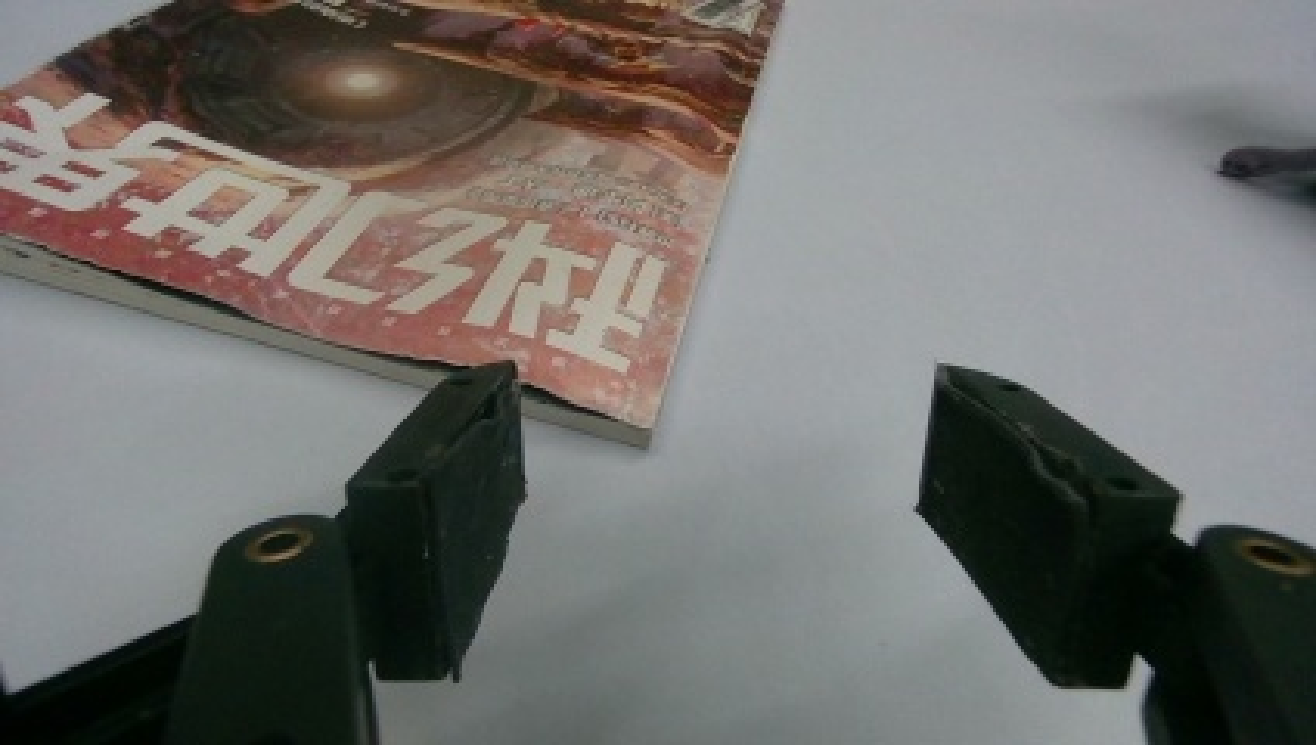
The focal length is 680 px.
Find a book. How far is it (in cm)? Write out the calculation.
Location: (389, 184)
Edges: (73, 49), (714, 224)
Span in the image = sqrt((714 - 73)^2 + (224 - 49)^2) = 664 px
Real span: about 18.7 cm
Depth = focal length * real span / span in the image = 680 * 18.7 / 664 = 19.2 cm
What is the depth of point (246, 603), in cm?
5.8
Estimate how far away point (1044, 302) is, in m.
0.199
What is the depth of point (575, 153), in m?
0.203
